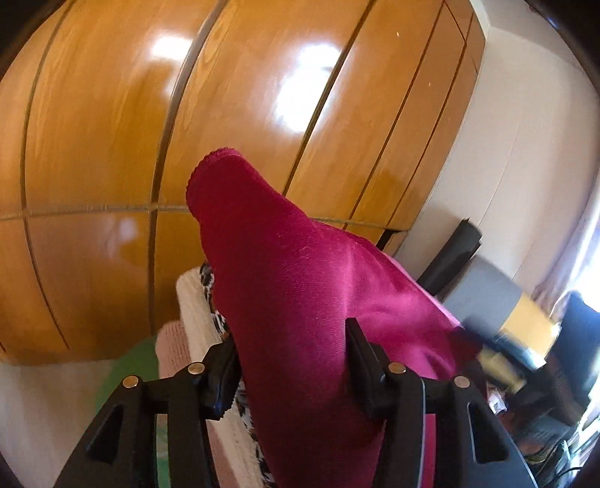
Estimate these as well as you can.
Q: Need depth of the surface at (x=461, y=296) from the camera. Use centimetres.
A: That's 100.8 cm.
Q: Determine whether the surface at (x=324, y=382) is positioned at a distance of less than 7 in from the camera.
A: yes
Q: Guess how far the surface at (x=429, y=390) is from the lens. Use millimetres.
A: Roughly 64 mm.
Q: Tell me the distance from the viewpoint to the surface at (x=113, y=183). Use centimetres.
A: That's 35.1 cm.
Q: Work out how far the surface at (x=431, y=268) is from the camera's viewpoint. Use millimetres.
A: Somewhere near 1227 mm.
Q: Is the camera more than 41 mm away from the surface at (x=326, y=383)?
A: yes
